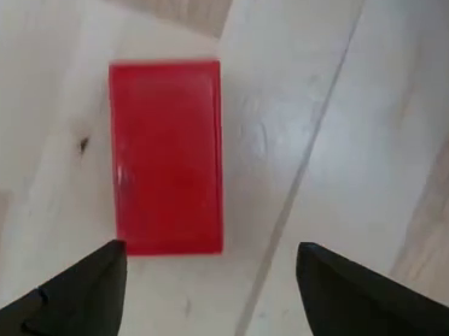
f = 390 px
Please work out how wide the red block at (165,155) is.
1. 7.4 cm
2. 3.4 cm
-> 2. 3.4 cm
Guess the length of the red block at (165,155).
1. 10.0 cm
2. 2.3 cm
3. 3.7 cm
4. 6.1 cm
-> 4. 6.1 cm
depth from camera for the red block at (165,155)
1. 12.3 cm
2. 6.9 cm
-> 1. 12.3 cm
